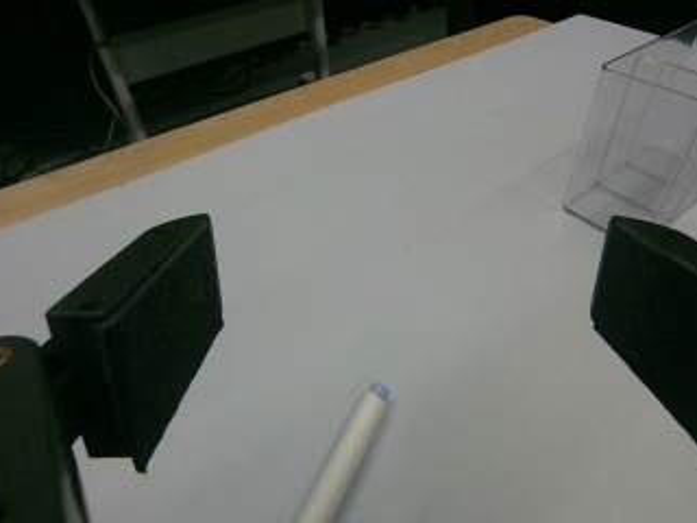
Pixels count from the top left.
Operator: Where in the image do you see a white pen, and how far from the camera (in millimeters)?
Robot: (x=345, y=456), 208mm
